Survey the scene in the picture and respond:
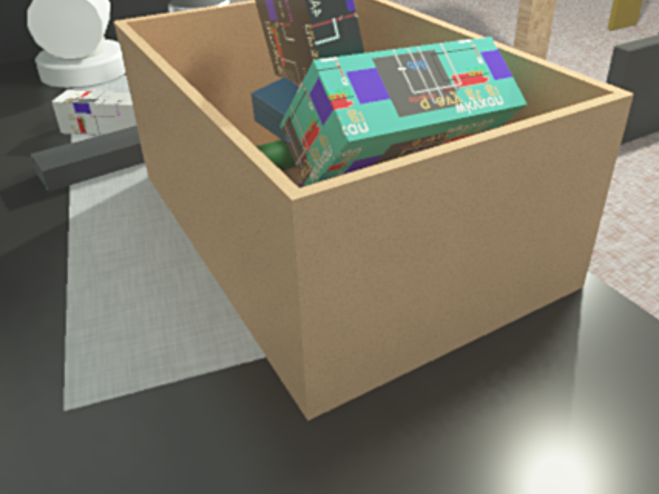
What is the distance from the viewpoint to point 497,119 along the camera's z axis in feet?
1.552

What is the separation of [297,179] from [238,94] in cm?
11.7

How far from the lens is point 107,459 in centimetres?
39.2

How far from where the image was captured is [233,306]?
0.500m

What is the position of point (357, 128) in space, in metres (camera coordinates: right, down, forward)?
(0.018, -0.079, 0.401)

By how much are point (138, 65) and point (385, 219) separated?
0.316 metres

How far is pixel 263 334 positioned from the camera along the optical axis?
0.444 m

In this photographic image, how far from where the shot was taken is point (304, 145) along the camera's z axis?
45.3 cm

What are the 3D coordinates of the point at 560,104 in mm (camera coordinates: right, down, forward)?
(176, -109, 456)

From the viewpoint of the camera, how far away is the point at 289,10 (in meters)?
0.487

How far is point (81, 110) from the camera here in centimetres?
75.2

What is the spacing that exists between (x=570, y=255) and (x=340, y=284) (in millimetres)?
214

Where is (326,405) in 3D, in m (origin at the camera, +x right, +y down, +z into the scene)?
(-0.002, 0.104, 0.411)

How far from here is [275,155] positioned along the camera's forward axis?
0.651 meters

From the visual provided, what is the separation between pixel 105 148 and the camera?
2.236ft
